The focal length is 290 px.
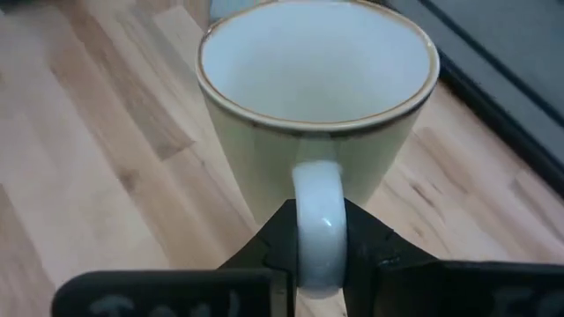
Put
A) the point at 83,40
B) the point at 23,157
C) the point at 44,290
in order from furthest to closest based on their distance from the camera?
the point at 83,40 → the point at 23,157 → the point at 44,290

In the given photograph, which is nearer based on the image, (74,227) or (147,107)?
(74,227)

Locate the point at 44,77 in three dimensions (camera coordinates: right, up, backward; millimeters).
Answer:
(-266, 92, -318)

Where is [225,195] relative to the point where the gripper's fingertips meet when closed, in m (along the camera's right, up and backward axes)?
(-0.070, -0.018, -0.186)

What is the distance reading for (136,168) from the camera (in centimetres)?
29.4

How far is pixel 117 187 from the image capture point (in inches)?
11.18

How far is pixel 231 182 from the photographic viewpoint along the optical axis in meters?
0.301

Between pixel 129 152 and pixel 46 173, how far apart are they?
0.078 metres

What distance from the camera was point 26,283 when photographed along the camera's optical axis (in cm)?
24.5

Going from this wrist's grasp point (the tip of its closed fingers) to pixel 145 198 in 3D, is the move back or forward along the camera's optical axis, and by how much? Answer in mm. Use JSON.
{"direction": "forward", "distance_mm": 174}

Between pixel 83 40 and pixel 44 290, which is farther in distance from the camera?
pixel 83 40

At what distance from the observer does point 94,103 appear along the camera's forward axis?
314 mm

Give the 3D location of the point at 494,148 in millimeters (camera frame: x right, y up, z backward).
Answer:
(270, 14, -362)

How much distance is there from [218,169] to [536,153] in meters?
0.388

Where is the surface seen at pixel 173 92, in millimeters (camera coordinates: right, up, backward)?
(-127, 77, -331)

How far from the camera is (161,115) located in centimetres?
31.9

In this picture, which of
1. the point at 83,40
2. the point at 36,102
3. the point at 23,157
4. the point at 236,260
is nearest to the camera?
the point at 236,260

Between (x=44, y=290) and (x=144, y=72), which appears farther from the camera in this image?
(x=144, y=72)

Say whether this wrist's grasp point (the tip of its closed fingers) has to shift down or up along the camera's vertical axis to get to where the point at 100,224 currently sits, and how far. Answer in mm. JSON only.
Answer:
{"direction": "down", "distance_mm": 43}

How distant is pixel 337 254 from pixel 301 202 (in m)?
0.018

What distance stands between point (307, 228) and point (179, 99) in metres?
0.291

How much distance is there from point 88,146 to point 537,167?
0.523m

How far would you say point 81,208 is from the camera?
27.2 cm

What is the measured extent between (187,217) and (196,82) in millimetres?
160

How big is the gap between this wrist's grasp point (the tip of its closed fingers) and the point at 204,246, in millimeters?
197

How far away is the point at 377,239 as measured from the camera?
0.071 metres

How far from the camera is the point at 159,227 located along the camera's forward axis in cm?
27.6
